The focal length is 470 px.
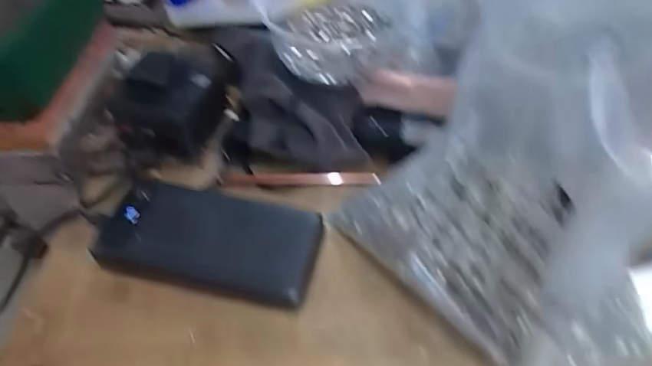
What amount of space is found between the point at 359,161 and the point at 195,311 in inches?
6.80

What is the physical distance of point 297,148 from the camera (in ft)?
1.232

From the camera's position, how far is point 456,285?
0.889 ft

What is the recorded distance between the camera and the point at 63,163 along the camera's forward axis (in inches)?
20.39

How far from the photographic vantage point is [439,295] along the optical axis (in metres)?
0.280

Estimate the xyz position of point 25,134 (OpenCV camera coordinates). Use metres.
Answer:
(-0.321, -0.052, 0.498)

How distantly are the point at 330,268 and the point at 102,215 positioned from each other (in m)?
0.178

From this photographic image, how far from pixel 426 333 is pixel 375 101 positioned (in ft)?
0.688

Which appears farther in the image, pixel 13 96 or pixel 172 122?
pixel 13 96

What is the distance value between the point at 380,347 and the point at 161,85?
0.825ft

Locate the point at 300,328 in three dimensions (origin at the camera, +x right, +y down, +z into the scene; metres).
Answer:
(-0.017, 0.097, 0.310)

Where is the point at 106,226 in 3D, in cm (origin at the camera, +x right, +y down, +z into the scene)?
(-16.4, 3.2, 34.8)

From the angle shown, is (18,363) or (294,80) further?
(294,80)

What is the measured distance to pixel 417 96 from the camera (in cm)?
40.3

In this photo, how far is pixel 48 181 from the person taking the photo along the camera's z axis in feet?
1.760

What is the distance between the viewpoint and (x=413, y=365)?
0.291 metres

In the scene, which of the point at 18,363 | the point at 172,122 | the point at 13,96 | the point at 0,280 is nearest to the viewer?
the point at 18,363

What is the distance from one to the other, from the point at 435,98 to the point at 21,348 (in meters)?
0.357

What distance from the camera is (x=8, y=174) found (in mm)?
529

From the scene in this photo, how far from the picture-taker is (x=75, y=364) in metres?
0.301

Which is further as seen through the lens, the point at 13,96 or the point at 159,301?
the point at 13,96

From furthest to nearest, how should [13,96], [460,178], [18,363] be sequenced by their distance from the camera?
[13,96] → [18,363] → [460,178]

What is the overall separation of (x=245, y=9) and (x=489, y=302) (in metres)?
0.320
